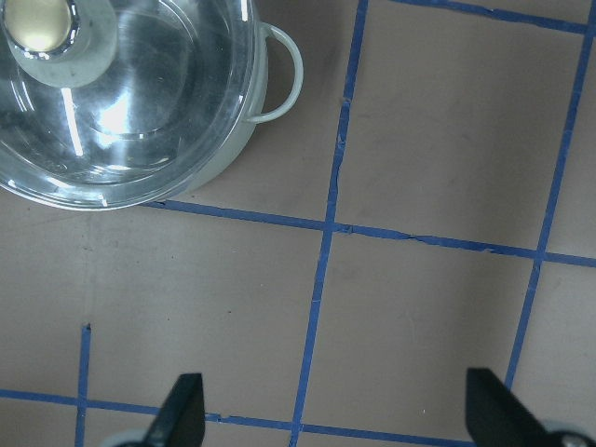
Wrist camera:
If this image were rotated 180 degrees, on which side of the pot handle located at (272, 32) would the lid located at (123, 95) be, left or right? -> Right.
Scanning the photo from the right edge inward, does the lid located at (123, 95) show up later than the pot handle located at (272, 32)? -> Yes.
